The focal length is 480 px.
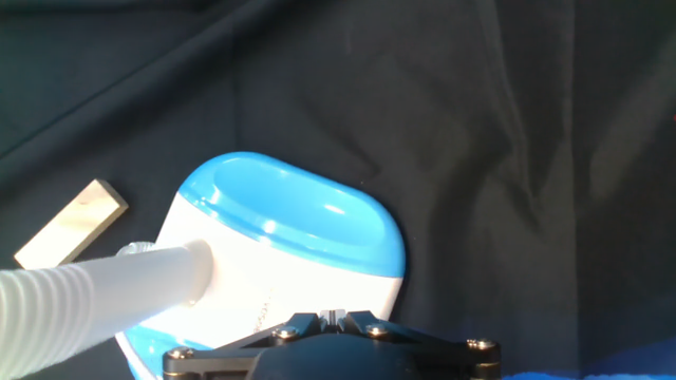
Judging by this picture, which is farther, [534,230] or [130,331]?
[534,230]

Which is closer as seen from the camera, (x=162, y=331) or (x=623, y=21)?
(x=162, y=331)

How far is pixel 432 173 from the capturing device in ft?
1.051

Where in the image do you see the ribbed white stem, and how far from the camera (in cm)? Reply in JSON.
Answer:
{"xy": [95, 301], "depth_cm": 17.6}

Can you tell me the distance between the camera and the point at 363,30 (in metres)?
0.330

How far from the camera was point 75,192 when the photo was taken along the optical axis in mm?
327

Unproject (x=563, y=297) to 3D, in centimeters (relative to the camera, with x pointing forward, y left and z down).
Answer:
(31.0, -14.4, 7.2)

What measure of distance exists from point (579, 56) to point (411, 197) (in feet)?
0.485

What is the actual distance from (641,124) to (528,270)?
123 millimetres

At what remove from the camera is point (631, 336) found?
30.8 cm

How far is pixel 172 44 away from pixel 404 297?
0.231 meters

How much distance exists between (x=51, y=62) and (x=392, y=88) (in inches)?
9.38

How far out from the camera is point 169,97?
32.5 cm

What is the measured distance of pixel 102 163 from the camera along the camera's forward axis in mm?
329

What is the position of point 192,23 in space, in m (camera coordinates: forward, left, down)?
(0.329, 0.102, -0.111)

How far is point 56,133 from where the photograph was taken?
1.047 ft

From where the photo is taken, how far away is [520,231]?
1.032ft
